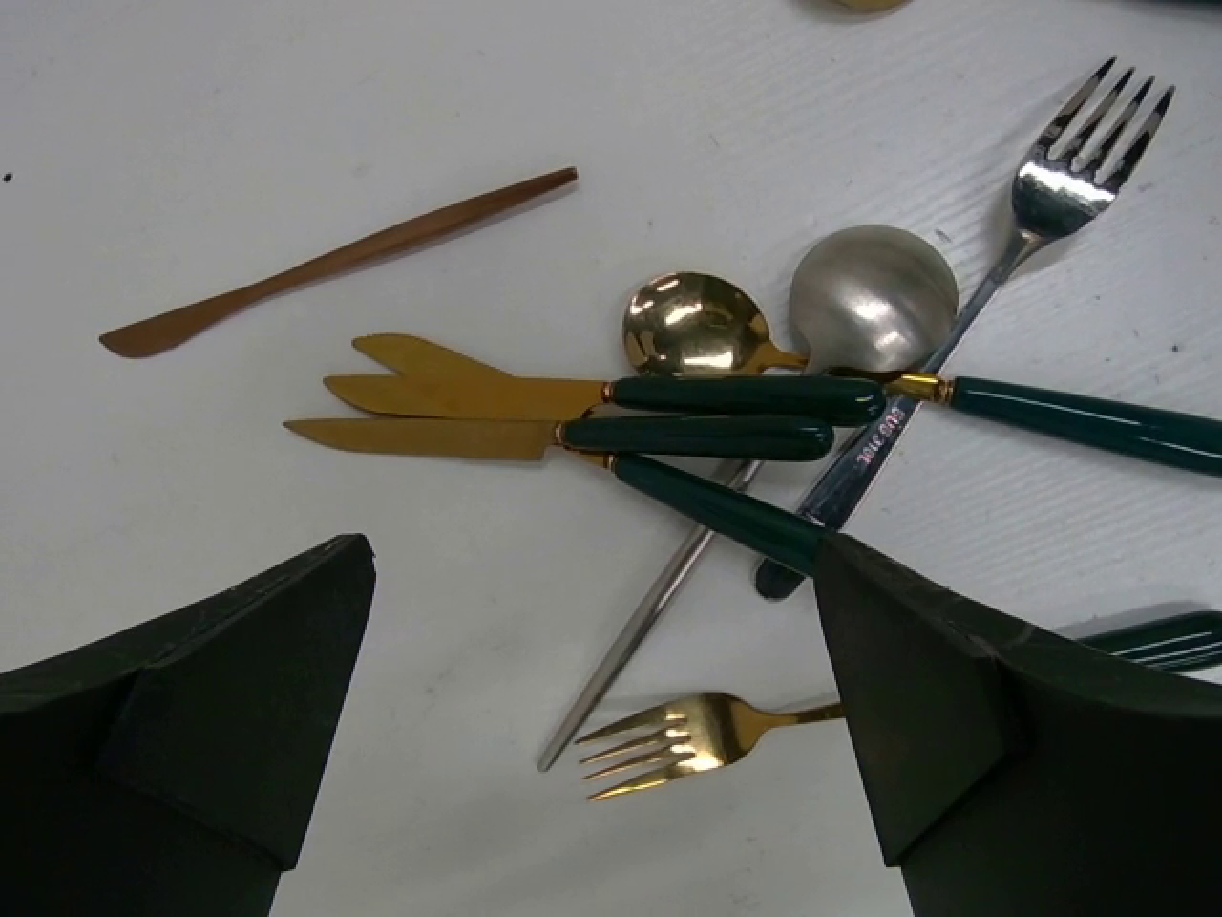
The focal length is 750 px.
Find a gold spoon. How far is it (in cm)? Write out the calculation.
Location: (690, 323)
Opposite edges: (715, 277), (715, 375)
Span in the image = 375 - 277 = 98 px
Physical span ≈ 3.2 cm
Depth = focal length × physical span / span in the image = 750 × 3.2 / 98 = 24.5 cm
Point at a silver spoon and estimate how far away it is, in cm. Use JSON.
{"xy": [867, 297], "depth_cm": 22.1}
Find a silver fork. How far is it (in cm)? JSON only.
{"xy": [1062, 190], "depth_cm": 20.7}
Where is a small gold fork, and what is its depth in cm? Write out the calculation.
Location: (701, 734)
Opposite edges: (698, 695), (719, 766)
Span in the image = √((719 - 698)² + (766 - 695)²) = 74 px
Physical span ≈ 2.3 cm
Depth = focal length × physical span / span in the image = 750 × 2.3 / 74 = 23.3 cm
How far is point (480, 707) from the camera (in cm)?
25.9
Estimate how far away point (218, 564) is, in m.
0.288
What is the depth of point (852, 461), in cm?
22.9
